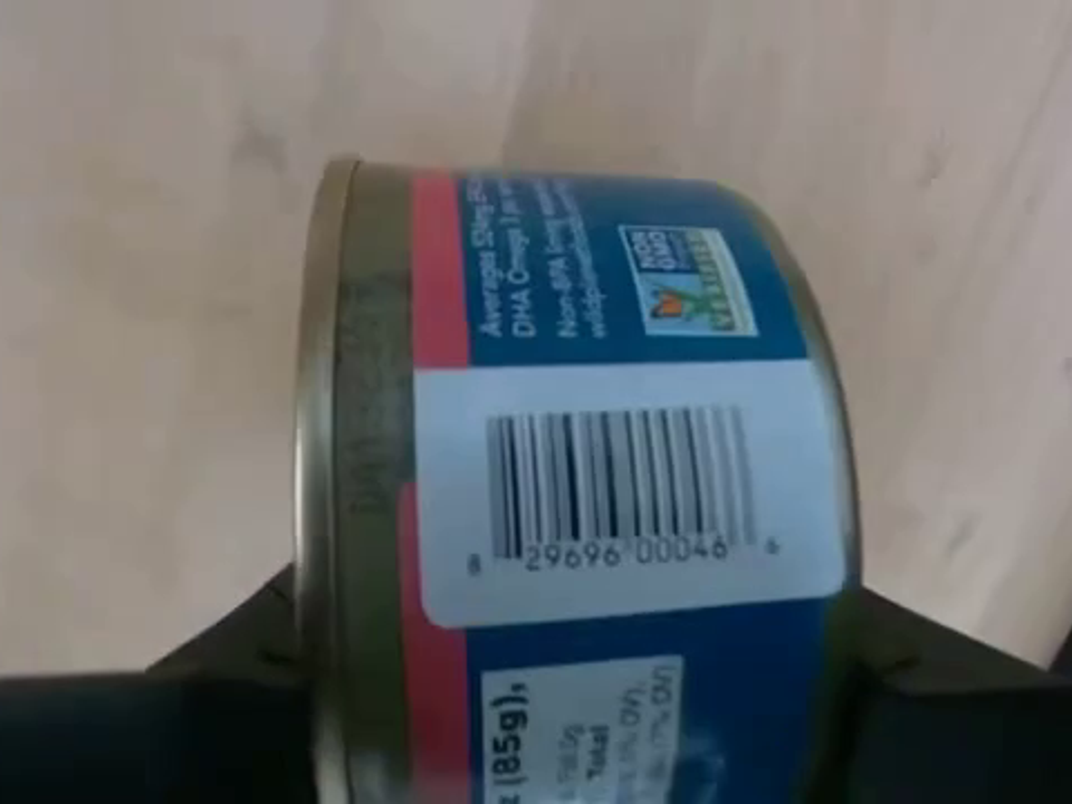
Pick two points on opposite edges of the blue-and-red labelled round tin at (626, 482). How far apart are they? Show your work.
True size ≈ 4.8 cm
Edges: (298, 482), (852, 482)
Apparent size = 852 - 298 = 554 px
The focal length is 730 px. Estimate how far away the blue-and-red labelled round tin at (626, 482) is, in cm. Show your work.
Distance = focal length * true size / apparent size = 730 * 4.8 / 554 = 6.3 cm
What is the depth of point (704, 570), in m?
0.061
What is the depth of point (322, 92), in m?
0.129
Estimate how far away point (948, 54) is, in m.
0.133
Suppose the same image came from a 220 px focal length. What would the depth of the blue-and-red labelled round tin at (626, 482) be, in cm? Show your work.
Distance = focal length * true size / apparent size = 220 * 4.8 / 554 = 1.9 cm
